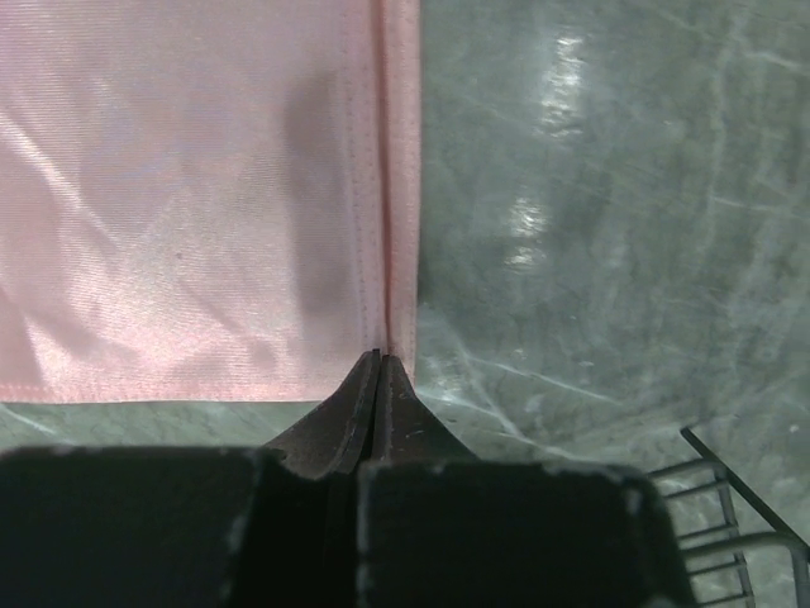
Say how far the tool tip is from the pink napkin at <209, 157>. The pink napkin at <209, 157> is 7.4 cm away.
